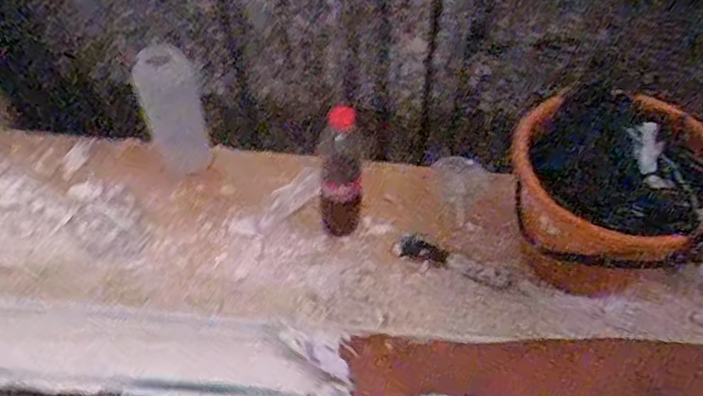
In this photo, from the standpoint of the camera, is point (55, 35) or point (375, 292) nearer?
point (375, 292)

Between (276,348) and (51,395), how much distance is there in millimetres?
267

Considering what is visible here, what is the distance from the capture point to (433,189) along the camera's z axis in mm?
921

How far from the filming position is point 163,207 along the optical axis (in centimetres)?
92.2

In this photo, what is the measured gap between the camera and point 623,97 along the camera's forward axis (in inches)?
30.10

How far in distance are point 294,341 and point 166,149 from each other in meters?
0.459

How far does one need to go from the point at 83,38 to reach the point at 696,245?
1.175m

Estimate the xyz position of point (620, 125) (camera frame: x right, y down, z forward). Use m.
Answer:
(0.380, -0.102, 0.800)

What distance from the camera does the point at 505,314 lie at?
0.806 m

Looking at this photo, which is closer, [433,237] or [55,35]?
[433,237]

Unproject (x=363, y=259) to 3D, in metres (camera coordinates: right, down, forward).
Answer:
(0.018, 0.094, 0.869)

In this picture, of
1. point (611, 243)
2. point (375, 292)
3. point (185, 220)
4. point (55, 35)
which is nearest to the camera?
point (611, 243)

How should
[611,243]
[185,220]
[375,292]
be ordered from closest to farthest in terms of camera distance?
[611,243]
[375,292]
[185,220]

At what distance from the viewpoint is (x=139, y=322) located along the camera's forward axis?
2.384 feet

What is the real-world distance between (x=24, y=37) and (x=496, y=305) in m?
1.061

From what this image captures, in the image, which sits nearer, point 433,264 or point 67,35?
point 433,264

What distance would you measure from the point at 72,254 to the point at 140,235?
101 mm

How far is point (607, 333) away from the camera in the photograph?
2.572 ft

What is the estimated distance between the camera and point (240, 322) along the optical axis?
0.719 metres

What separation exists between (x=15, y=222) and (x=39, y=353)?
0.933ft

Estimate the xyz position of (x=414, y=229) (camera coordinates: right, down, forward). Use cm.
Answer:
(9.9, 4.9, 89.3)

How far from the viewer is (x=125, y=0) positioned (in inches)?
47.28

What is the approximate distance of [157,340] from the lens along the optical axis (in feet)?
2.368
